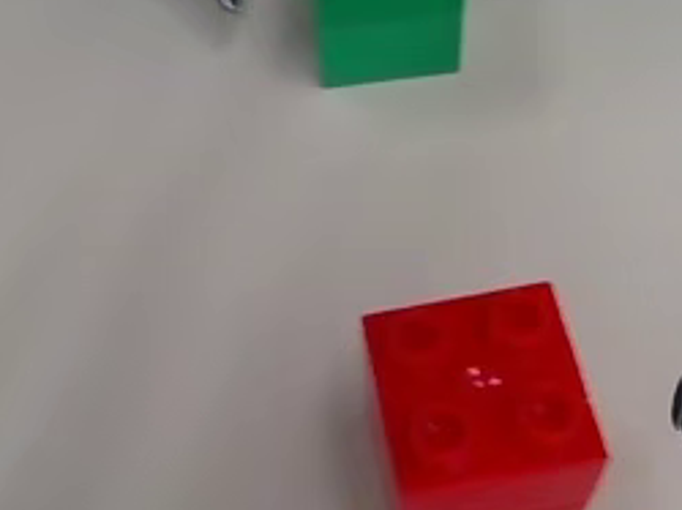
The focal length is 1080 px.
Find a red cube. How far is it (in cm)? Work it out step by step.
Location: (481, 415)
Endpoints: (382, 440), (592, 404)
Apparent size = sqrt((592 - 382)**2 + (440 - 404)**2) = 213 px
Actual size ~ 3.1 cm
Distance from the camera = focal length * actual size / apparent size = 1080 * 3.1 / 213 = 15.7 cm
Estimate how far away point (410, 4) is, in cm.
22.1
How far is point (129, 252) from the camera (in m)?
0.23
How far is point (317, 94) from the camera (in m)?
0.24
